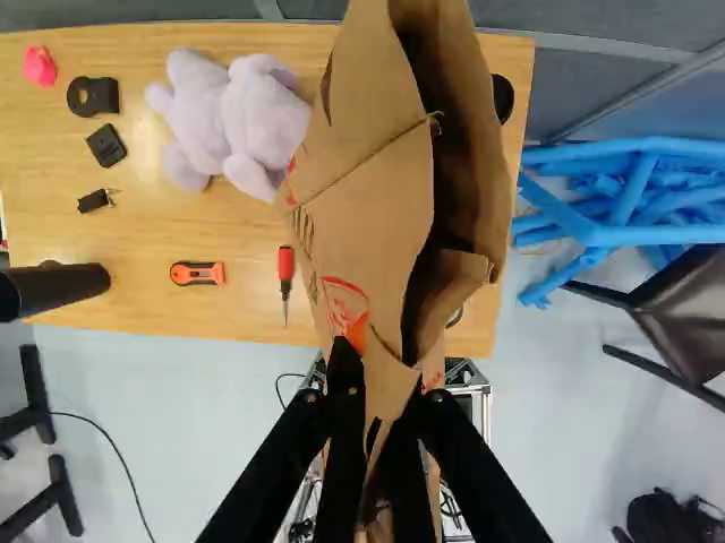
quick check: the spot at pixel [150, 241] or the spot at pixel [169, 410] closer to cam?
spot at pixel [150, 241]
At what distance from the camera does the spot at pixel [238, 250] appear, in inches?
21.2
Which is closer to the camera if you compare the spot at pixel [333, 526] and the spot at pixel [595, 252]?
spot at pixel [333, 526]
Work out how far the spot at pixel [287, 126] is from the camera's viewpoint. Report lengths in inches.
14.0
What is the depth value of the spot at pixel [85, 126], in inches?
19.8
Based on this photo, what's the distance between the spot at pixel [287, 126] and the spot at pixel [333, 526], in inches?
16.0
